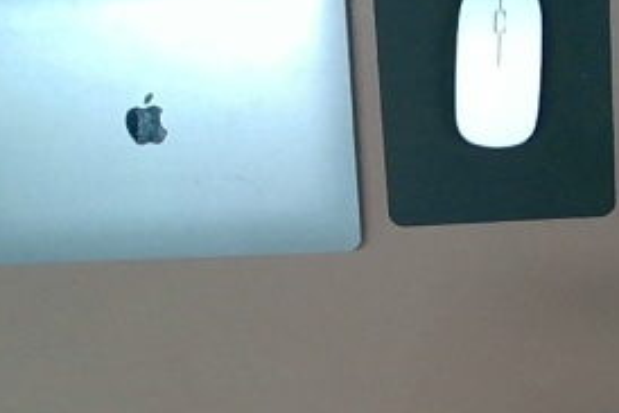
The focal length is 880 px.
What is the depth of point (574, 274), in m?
0.646
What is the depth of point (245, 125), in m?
0.632
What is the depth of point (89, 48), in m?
0.629
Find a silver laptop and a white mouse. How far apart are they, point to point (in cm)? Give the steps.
Silver laptop: at (141, 109), depth: about 63.5 cm
White mouse: at (498, 30), depth: about 59.5 cm
Gap across the image: about 26.0 cm
Depth gap = 63.5 - 59.5 = 4.0 cm
Distance = sqrt(gap across the image^2 + depth gap^2) = sqrt(26.0^2 + 4.0^2) = 26.3 cm
